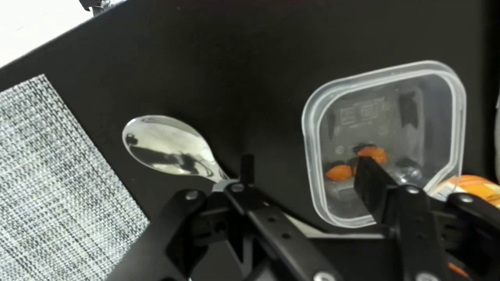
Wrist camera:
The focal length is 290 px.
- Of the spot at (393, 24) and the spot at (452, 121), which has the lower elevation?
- The spot at (393, 24) is lower.
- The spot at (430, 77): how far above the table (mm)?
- It's 17 millimeters up.
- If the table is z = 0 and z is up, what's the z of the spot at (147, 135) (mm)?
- Its height is 18 millimeters.
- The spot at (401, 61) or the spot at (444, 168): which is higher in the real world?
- It's the spot at (444, 168).
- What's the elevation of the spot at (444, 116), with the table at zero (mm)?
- It's 20 millimeters up.
